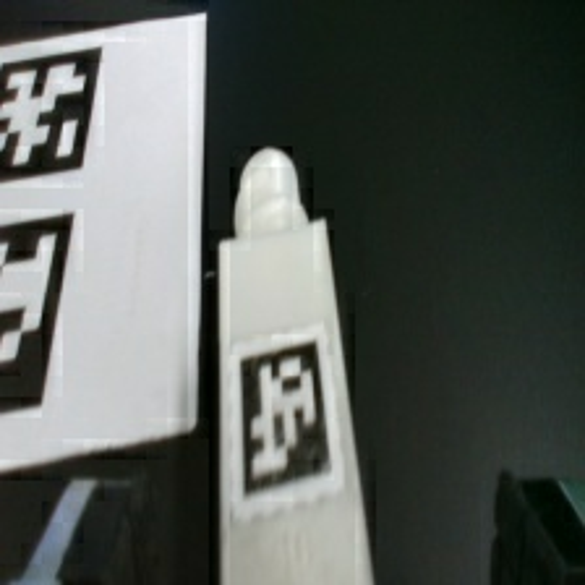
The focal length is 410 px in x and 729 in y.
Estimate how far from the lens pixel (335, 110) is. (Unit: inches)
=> 7.0
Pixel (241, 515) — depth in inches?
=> 3.3
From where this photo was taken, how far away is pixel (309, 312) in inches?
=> 4.0
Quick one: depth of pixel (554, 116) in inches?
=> 6.8
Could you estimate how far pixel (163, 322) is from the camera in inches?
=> 5.6
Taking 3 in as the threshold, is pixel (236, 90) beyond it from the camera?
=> yes
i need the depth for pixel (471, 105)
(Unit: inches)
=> 7.0
